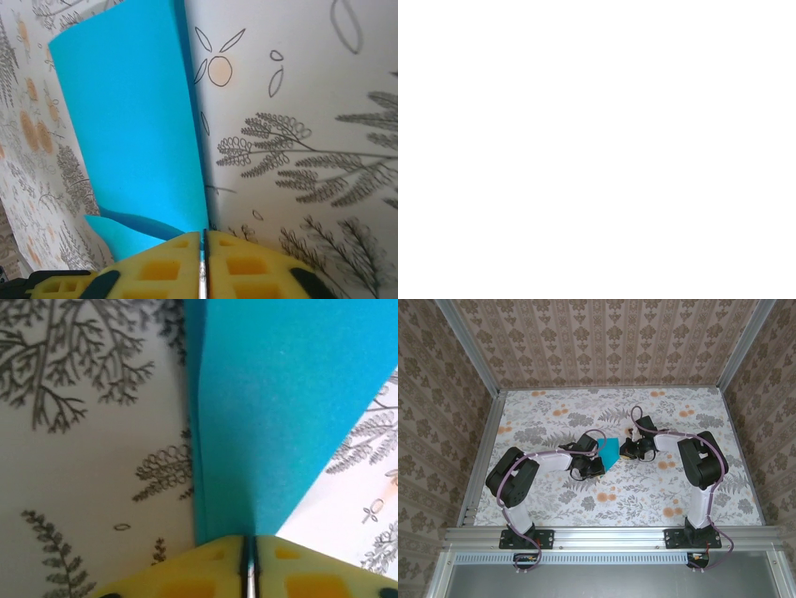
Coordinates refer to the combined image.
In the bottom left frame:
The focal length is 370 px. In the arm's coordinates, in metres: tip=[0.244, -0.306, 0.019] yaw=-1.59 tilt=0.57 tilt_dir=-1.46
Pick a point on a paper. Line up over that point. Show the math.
Paper: at (315, 351)
Going straight down, the gripper lands at: (242, 542)
Error right in the picture ≈ 0.020 m
Error up in the picture ≈ 0.048 m
Picture right, in the arm's axes = (cos(yaw), sin(yaw)) = (cos(-1.59), sin(-1.59)) = (-0.019, -1.000)
Picture up, in the arm's axes = (-sin(yaw), cos(yaw)) = (1.000, -0.019)
Move = error right · picture right + error up · picture up = 0.020 · (-0.019, -1.000) + 0.048 · (1.000, -0.019) = (0.048, -0.021) m
Goal = tip + move = (0.244, -0.306) + (0.048, -0.021) = (0.292, -0.327) m
Distance to move = √(0.048² + (-0.021)²) = 0.052 m
Lined up before moving (within 0.02 m)? 0.052 ≥ 0.02, so no
